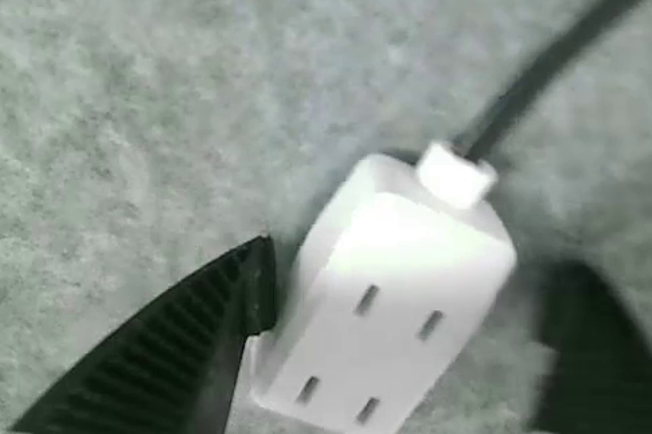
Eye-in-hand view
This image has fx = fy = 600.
(1) Ignore everything else; how wide is the white two-prong plug at (405,261)? (in cm) Use a full sentence.
Solution: The real width of the white two-prong plug at (405,261) is roughly 3.2 cm.
(2) Estimate how far from the lens the white two-prong plug at (405,261) is. (in cm) Use a full sentence.
Solution: The white two-prong plug at (405,261) has a depth from the camera of 9.3 cm.
(3) Give me a length estimate for the white two-prong plug at (405,261). (in cm) Use a full sentence.
Solution: The object referred to as the white two-prong plug at (405,261) is roughly 5.4 cm long.
